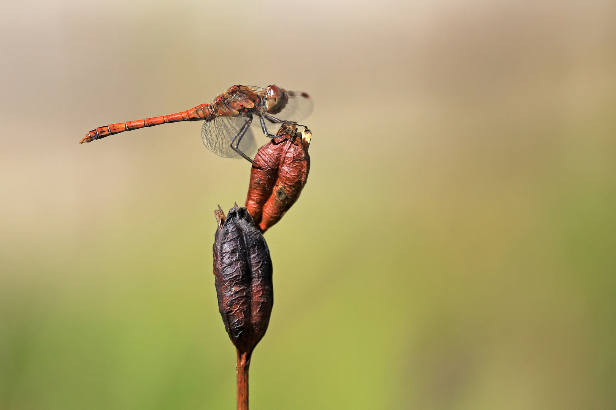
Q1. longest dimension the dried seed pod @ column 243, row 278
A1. around 2.7cm

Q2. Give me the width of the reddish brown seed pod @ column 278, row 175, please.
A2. around 1.1cm

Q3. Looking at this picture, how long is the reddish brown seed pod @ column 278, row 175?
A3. around 2.1cm

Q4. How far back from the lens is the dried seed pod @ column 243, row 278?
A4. around 9.4cm

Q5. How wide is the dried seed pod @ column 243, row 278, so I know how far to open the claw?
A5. around 1.0cm

